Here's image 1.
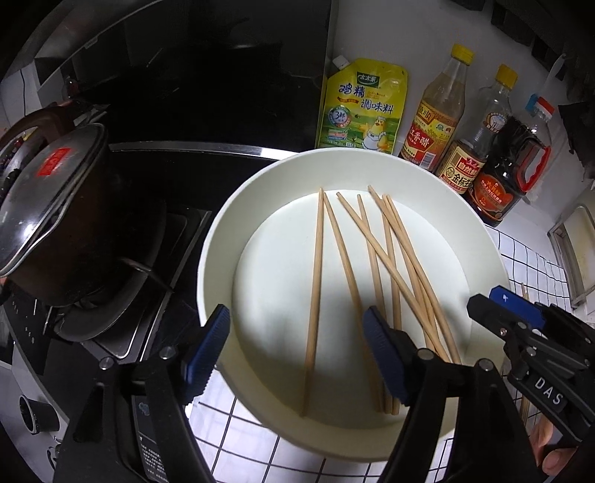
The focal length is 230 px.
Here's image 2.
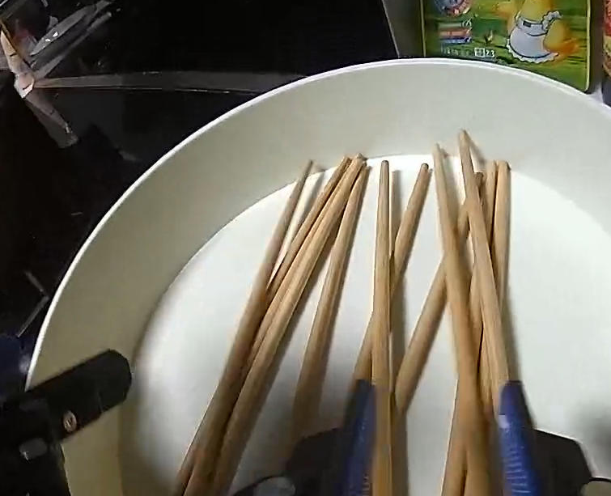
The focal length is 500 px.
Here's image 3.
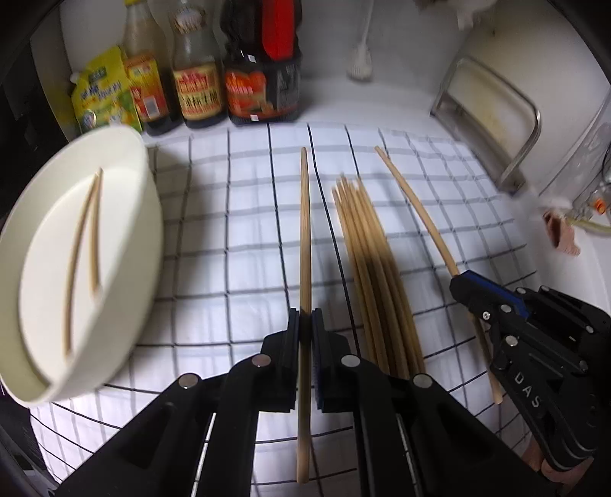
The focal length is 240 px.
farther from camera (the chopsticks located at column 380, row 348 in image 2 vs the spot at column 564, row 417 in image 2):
chopsticks located at column 380, row 348 in image 2
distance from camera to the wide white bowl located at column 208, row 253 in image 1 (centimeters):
15.6
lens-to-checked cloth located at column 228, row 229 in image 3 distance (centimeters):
20.1
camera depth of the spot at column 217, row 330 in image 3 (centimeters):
16.2
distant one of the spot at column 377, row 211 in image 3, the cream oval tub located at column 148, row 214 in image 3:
spot at column 377, row 211 in image 3
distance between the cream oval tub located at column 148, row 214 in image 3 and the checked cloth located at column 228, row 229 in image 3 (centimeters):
7.8
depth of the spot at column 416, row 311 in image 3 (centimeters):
18.1
